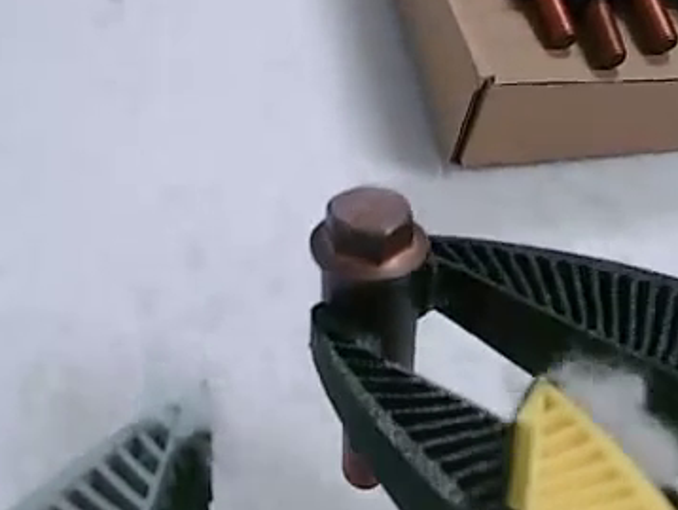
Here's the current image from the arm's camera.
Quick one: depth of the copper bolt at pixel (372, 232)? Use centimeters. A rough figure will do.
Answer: 15 cm
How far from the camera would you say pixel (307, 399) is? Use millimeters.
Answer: 242 mm
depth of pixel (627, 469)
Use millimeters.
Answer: 107 mm
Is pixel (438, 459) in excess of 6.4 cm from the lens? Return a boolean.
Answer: True
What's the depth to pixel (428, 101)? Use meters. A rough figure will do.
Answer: 0.30 m
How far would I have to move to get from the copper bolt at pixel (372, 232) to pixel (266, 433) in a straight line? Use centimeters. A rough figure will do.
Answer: 11 cm
